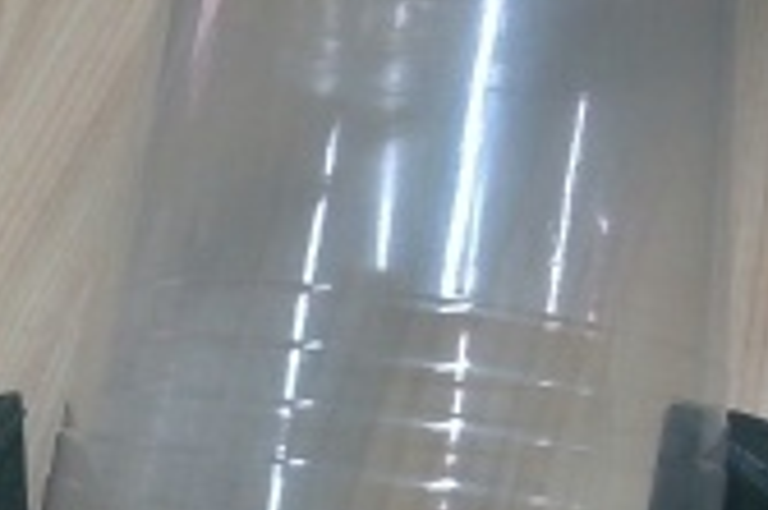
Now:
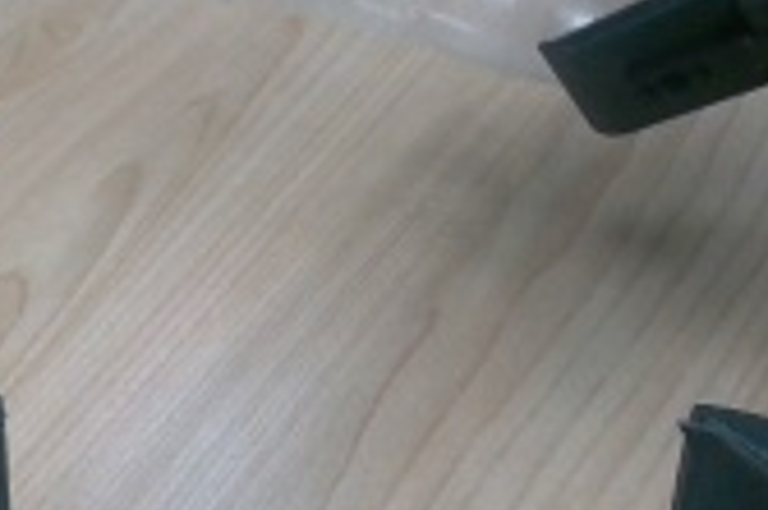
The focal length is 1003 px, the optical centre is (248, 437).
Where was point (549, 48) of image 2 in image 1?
moved
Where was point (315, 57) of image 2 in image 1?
out of view
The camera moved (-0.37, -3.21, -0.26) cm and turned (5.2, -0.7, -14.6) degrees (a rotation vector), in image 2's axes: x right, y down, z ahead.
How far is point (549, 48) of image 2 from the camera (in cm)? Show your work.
Match in image 1: it moved, so can't triangulate
Depth ≈ 19.9 cm
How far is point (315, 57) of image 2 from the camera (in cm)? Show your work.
Match in image 1: out of view, so can't triangulate
Depth ≈ 30.6 cm
